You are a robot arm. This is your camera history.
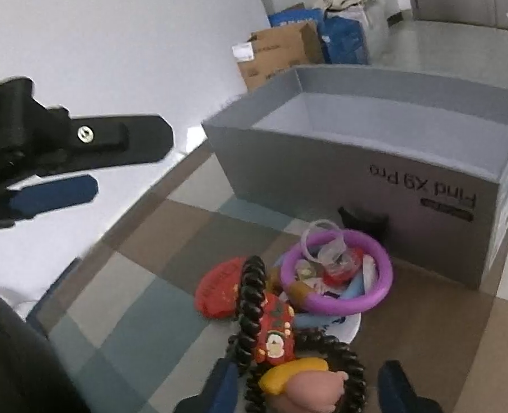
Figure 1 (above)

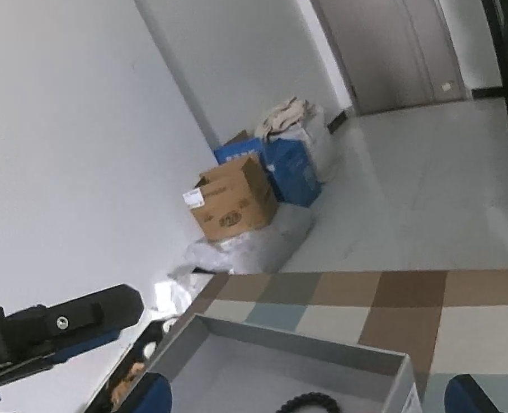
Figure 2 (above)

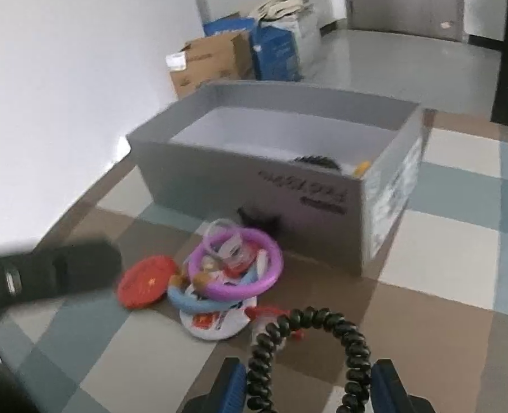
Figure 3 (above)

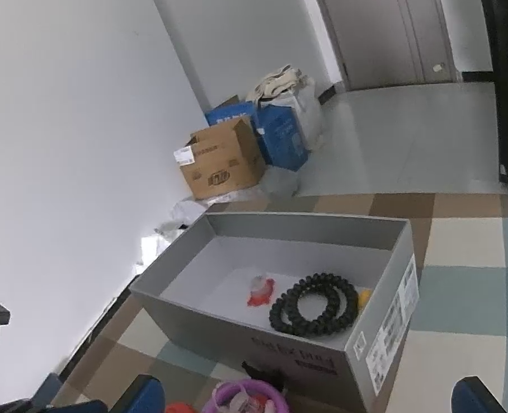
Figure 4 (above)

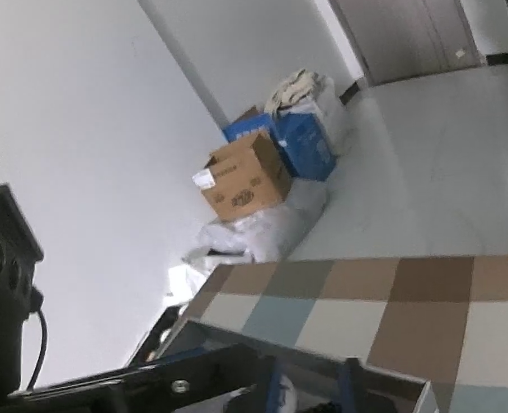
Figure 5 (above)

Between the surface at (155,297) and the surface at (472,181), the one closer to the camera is the surface at (472,181).
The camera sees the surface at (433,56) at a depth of 1.979 m.
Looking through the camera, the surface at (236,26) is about 1.580 m away.
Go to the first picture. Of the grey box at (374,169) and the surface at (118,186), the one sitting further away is the surface at (118,186).
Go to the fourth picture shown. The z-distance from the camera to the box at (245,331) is 0.168 m.
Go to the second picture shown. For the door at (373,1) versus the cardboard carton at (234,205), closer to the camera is the cardboard carton.
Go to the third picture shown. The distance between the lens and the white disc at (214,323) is 0.169 m.
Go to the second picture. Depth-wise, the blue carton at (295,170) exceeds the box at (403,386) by 1.289 m.
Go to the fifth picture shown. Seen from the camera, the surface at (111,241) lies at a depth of 1.058 m.
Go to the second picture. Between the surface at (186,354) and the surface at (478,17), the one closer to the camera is the surface at (186,354).
